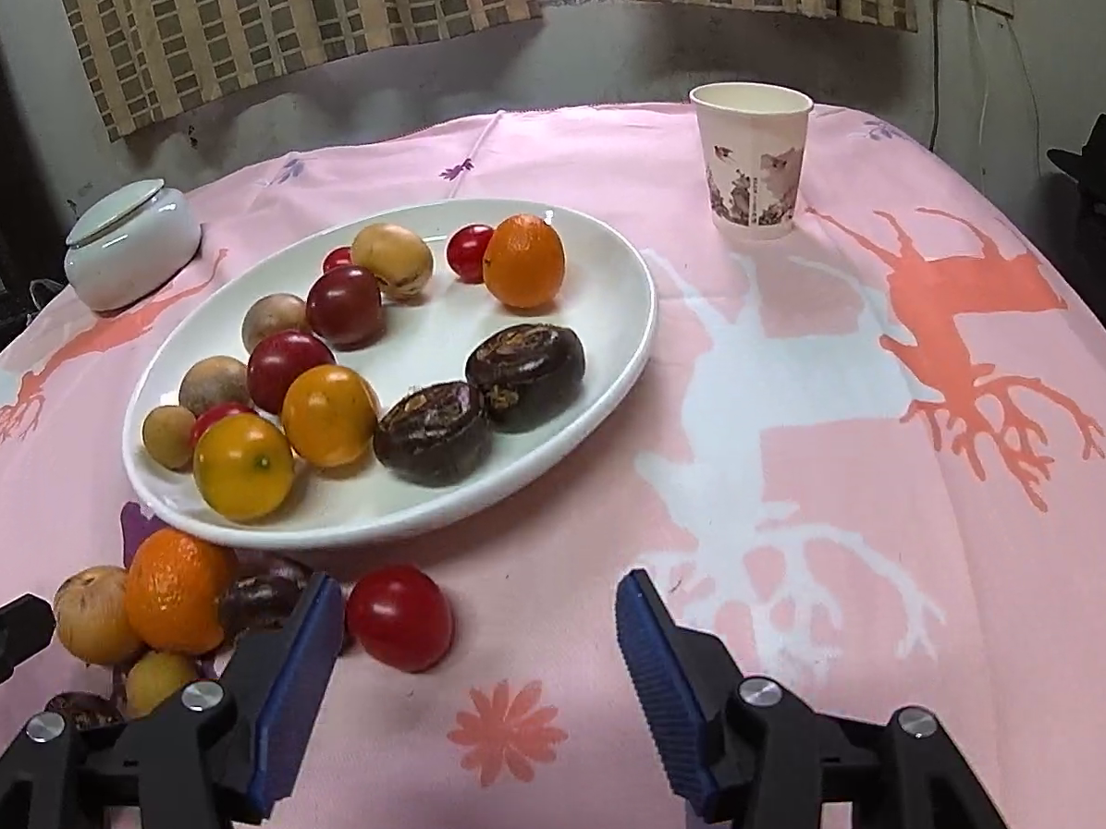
If a slot were just wide enough for the paper cup to pass through, could the red tomato at 399,617 pass through it too?
=> yes
Suppose the tan streaked fruit at 94,615 and the paper cup swapped spots. In the image, which side of the tan streaked fruit at 94,615 would the paper cup then be on: right or left?
=> left
In a depth map where nearer surfaces are rendered brighter, which of the red tomato at 399,617 or the paper cup would appear darker?
=> the paper cup
Passing an item from the spot of the tan streaked fruit at 94,615 to the spot of the red tomato at 399,617, which image direction does it move: left or right?
=> right
If both were moved onto an empty tray, which would take up less of its surface, the paper cup or the red tomato at 399,617?
=> the red tomato
Imagine arms parked at each side of the frame. Which arm, left or right, would need to stretch more to reach the lidded white jar?
=> right
